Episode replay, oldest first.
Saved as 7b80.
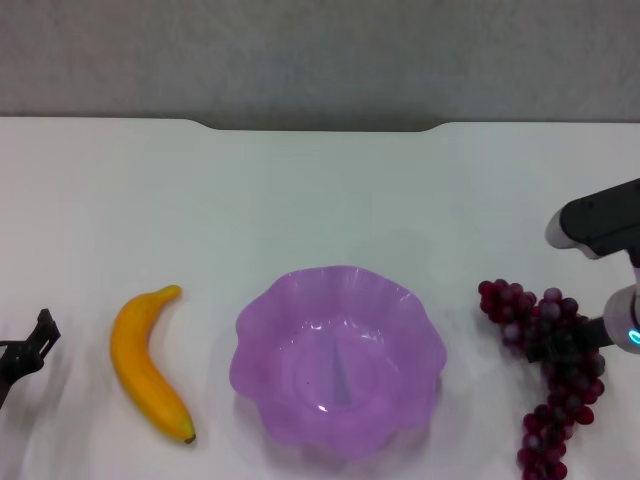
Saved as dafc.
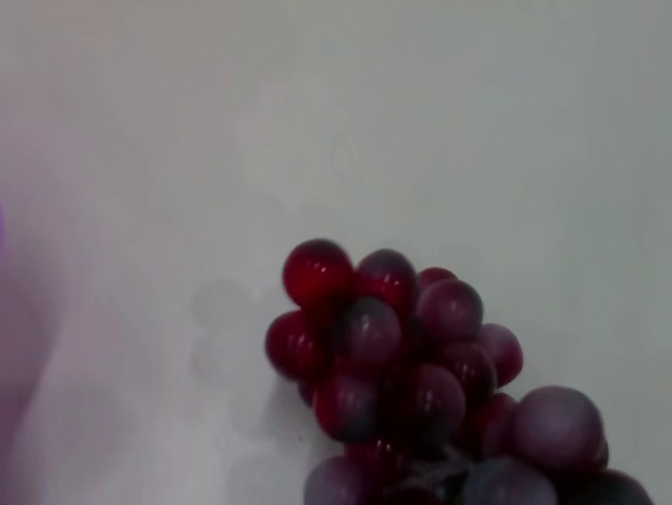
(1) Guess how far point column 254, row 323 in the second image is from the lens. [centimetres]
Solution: 24.2 centimetres
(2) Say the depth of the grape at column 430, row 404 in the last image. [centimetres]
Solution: 17.4 centimetres
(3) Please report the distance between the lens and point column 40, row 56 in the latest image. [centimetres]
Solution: 28.3 centimetres
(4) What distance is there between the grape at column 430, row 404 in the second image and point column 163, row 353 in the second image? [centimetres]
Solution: 9.8 centimetres
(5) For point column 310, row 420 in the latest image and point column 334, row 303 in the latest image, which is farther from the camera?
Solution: point column 310, row 420 in the latest image
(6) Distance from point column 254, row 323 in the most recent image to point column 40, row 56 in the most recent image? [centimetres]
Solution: 13.6 centimetres
